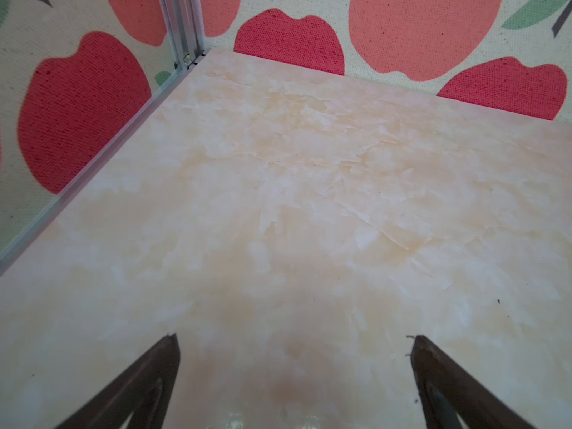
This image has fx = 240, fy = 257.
[request] For this image, determine the depth of the surface at x=44, y=186. (Unit: m)
[reply] 0.234 m
[request] What is the depth value of the surface at x=39, y=215 (m)?
[reply] 0.233 m
[request] is the surface at x=430, y=359 nearer to camera compared to the surface at x=79, y=274
[reply] Yes
[request] Kindly provide the distance between the surface at x=44, y=186 and the surface at x=255, y=354. (Unit: m)
[reply] 0.248 m
